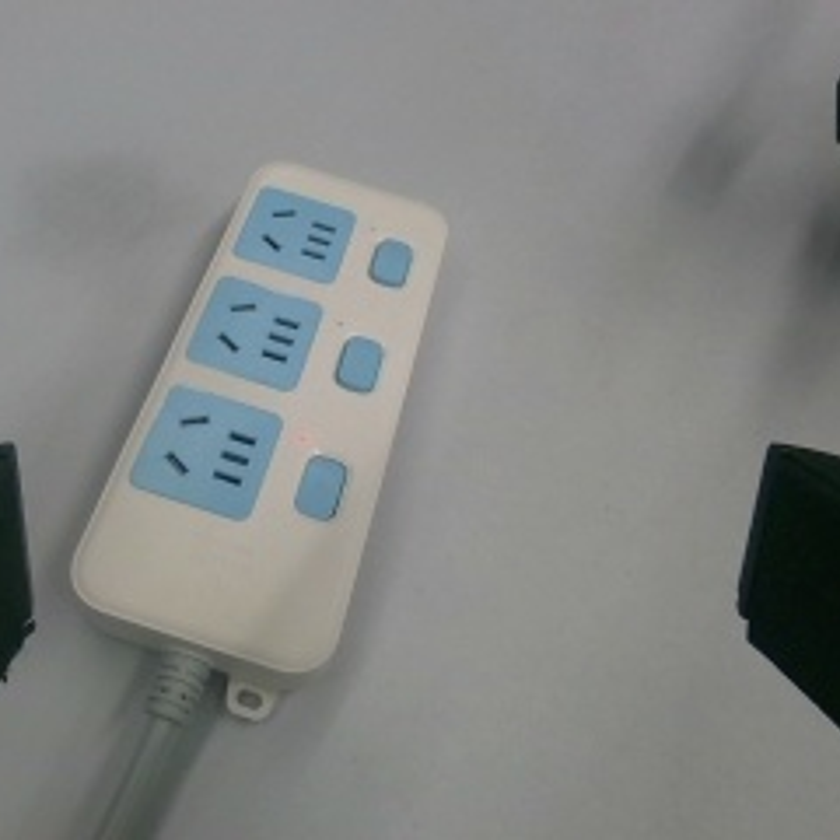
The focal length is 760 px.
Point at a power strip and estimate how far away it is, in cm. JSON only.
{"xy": [264, 421], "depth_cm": 21.6}
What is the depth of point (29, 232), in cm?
27.5
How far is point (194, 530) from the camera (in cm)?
19.9
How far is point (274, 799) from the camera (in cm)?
19.9
